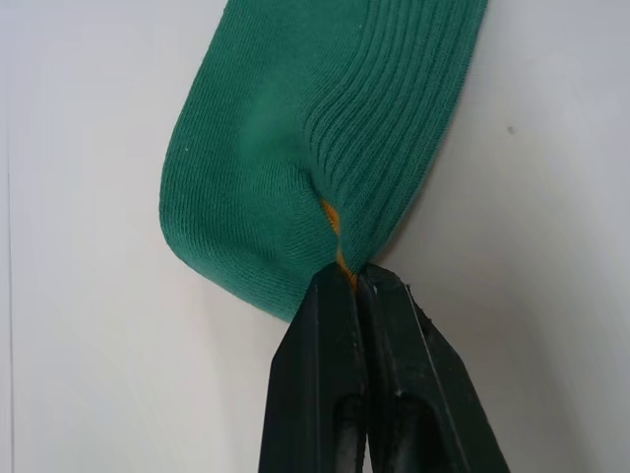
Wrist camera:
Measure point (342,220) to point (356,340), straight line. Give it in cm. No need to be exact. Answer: Straight line: 4 cm.
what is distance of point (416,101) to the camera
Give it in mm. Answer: 97 mm, roughly.
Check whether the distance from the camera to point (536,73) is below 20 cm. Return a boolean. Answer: True
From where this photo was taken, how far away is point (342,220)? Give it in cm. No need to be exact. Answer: Roughly 9 cm.
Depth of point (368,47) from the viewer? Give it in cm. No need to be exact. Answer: Around 10 cm.
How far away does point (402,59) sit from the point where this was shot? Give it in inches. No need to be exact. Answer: Maybe 4 in.
